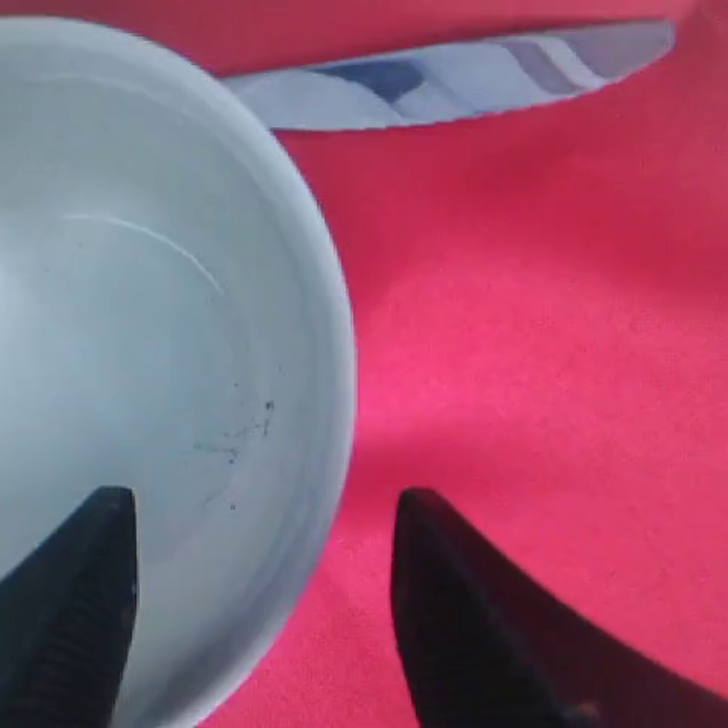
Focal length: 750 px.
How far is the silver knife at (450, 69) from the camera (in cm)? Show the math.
Actual size ≈ 1.7 cm
Edges: (447, 42), (458, 119)
Apparent size = √((458 - 447)² + (119 - 42)²) = 78 px
Distance from the camera = focal length · actual size / apparent size = 750 · 1.7 / 78 = 16.3 cm
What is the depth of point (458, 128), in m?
0.163
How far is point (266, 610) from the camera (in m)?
0.109
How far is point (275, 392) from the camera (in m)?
0.141
